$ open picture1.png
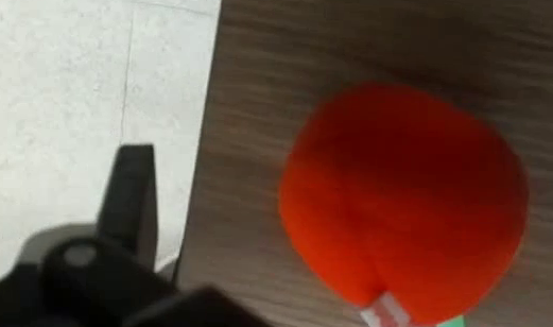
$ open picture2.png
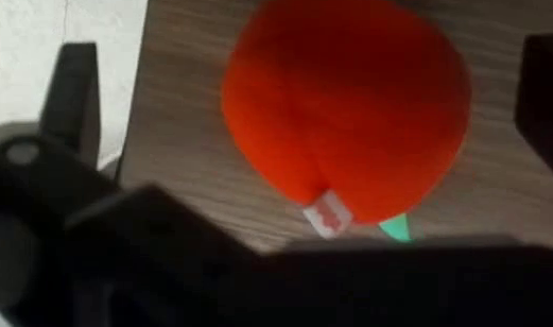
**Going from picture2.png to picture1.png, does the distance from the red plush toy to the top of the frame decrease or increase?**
Increase.

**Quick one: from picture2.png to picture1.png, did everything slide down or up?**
Down.

